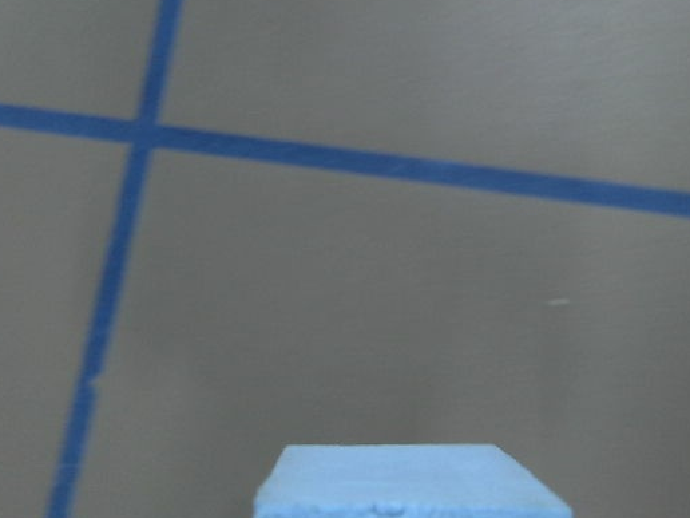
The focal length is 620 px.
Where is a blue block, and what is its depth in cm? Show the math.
Position in the image: (342, 511)
Edge pixels: (254, 511), (570, 511)
Apparent span = 570 − 254 = 316 px
Physical span ≈ 6.6 cm
Distance from the camera = focal length × physical span / apparent span = 620 × 6.6 / 316 = 12.9 cm
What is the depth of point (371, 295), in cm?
27.9
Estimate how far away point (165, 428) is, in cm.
27.9
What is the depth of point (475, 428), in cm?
27.2
